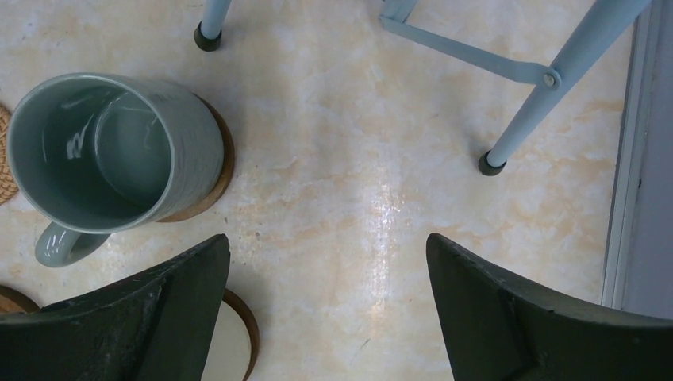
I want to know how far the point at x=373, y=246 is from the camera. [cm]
30.0 centimetres
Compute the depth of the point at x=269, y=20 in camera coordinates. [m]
0.276 metres
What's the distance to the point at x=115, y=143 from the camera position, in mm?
263 millimetres
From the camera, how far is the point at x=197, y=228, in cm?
29.2 centimetres
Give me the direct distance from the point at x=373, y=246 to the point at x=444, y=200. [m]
0.073 metres
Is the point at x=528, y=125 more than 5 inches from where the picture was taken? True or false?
true
